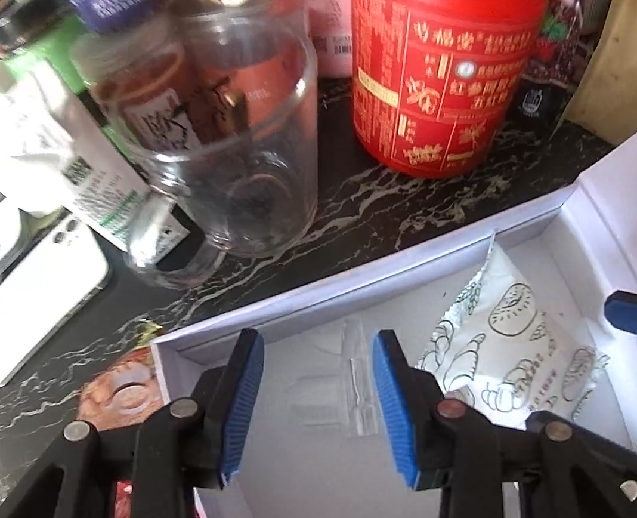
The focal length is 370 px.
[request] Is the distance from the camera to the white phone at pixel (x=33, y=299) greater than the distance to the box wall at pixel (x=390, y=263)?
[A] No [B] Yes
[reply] [B] Yes
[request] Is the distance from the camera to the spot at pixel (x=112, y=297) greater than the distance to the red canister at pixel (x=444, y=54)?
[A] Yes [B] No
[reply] [A] Yes
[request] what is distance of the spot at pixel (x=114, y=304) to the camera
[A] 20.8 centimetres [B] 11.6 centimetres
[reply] [A] 20.8 centimetres
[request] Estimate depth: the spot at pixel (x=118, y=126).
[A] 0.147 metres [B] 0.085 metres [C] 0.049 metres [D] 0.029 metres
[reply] [A] 0.147 metres
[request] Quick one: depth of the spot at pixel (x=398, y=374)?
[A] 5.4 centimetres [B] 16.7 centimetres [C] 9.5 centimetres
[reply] [C] 9.5 centimetres
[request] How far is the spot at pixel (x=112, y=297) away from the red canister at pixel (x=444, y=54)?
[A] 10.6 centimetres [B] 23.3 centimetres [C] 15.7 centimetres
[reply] [B] 23.3 centimetres
